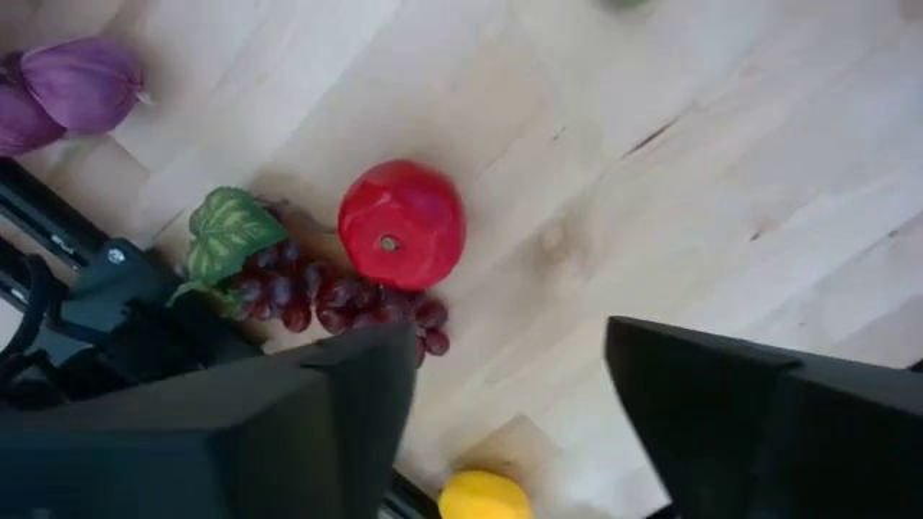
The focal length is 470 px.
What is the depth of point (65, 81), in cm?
22.4
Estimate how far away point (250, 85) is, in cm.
26.2
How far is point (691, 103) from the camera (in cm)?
25.2
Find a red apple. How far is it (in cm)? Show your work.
Location: (400, 224)
Endpoints: (341, 206), (464, 241)
Apparent size = √((464 - 341)² + (241 - 206)²) = 128 px
Physical size ≈ 6.5 cm
Distance from the camera = focal length × physical size / apparent size = 470 × 6.5 / 128 = 23.9 cm
